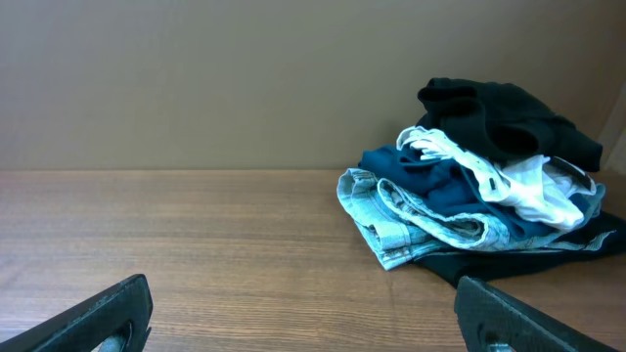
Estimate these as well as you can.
how far the black fabric near x=492, y=117 from gripper fingers
[centimetres] A rough figure will do. Say it as you would aloud.
=> thirty-four centimetres
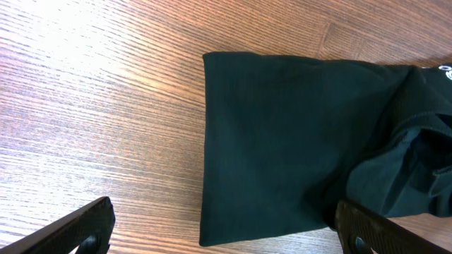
how far the black fabric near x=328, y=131 from gripper fingers
[centimetres] A rough figure will do. Say it as you would aloud.
=> fifteen centimetres
